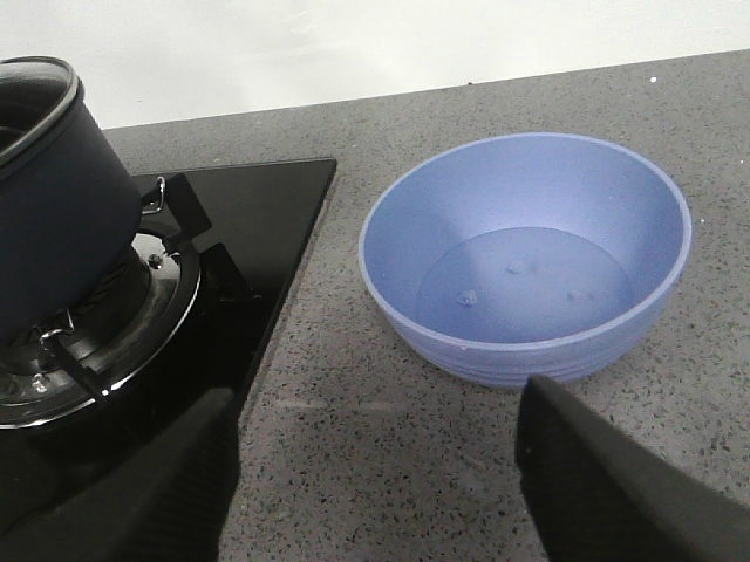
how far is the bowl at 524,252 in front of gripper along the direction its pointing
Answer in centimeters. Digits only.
21.1
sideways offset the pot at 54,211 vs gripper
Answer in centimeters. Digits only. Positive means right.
-16.3
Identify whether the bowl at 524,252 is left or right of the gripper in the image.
right
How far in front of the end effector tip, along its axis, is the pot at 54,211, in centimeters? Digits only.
18.8
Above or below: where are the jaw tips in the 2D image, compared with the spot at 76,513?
above
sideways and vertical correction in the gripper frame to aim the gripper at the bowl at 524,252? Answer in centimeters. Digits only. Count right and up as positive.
[8.5, -3.6]
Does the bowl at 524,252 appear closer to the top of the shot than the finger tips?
yes
